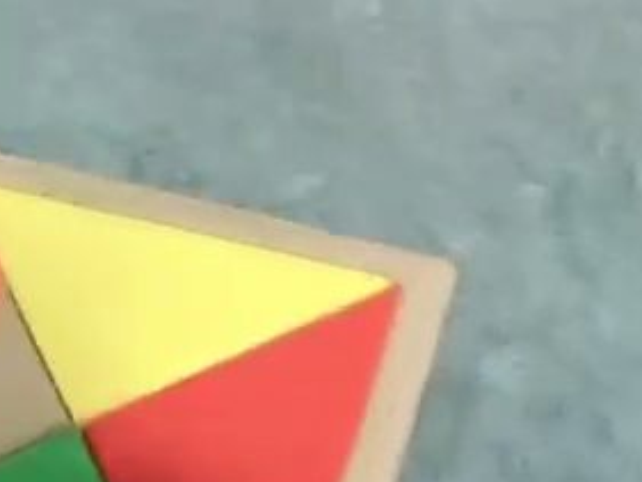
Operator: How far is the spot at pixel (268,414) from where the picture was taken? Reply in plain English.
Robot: Its depth is about 19.5 centimetres.
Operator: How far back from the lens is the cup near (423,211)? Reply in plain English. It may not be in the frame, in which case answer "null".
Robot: null
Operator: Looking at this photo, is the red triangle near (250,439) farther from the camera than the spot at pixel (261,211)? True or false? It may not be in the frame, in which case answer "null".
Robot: false
